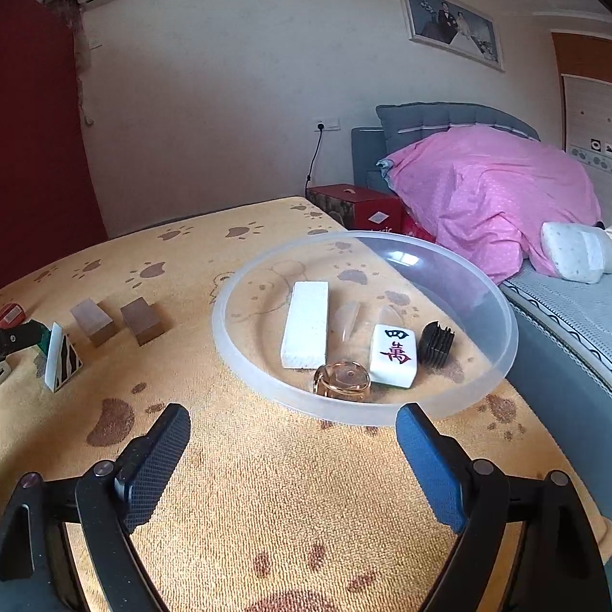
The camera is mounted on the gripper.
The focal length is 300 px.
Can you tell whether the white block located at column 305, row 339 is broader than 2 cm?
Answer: yep
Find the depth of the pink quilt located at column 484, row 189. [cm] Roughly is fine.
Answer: Relative to the camera, the pink quilt located at column 484, row 189 sits at a depth of 85 cm.
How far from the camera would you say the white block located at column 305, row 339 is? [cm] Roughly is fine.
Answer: Along the camera's viewing axis, the white block located at column 305, row 339 is 21 cm out.
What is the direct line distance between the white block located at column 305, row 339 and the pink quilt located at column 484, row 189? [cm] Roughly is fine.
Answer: The vector from the white block located at column 305, row 339 to the pink quilt located at column 484, row 189 has a length of 108 cm.
